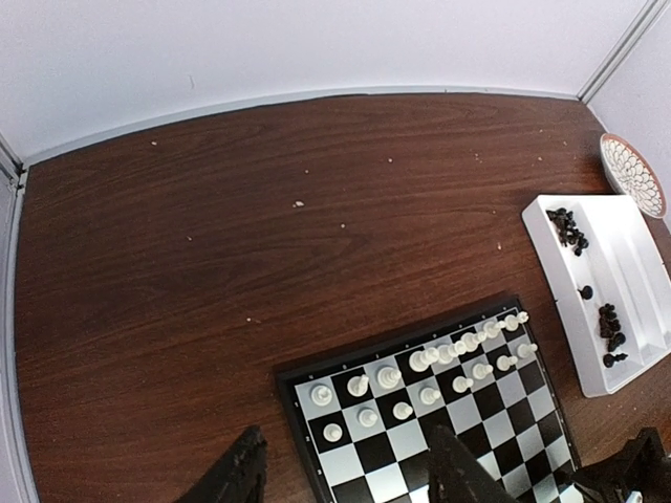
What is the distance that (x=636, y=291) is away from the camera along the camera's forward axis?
420mm

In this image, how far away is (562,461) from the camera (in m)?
0.297

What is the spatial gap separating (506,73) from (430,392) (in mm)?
606

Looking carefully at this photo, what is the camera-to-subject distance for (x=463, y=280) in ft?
1.269

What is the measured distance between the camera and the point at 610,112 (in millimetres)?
651

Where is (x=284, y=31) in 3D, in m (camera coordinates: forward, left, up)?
(0.387, 0.078, 0.298)

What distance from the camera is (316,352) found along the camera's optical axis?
1.068ft

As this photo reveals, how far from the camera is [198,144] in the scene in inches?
15.88

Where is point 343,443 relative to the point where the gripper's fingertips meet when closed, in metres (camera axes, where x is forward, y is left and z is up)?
(0.186, 0.002, -0.104)

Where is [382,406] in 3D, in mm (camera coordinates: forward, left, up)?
(298, -33, -129)

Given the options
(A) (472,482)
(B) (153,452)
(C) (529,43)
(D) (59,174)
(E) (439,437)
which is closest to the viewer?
(A) (472,482)

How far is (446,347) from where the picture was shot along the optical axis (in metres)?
0.322

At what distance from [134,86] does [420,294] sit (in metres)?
0.445

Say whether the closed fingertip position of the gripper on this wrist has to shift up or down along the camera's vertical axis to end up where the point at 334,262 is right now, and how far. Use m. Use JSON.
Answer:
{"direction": "up", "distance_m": 0.053}

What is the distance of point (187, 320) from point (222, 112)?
11.22 inches

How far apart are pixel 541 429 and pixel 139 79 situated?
634mm

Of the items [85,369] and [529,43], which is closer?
[85,369]

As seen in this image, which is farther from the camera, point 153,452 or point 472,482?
point 153,452

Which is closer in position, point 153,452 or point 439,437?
point 439,437

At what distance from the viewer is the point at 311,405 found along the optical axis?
289 mm

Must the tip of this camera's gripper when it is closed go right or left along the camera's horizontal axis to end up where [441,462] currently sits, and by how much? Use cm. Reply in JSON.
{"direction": "right", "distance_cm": 2.4}

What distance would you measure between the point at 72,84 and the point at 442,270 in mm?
517

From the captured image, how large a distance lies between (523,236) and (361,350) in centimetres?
27.8

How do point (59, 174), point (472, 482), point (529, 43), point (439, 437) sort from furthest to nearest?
point (529, 43), point (59, 174), point (439, 437), point (472, 482)

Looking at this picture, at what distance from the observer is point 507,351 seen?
0.341 metres

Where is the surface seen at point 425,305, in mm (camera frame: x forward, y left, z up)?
(365, -85, -46)

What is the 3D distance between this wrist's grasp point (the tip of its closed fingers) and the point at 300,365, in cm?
23.3
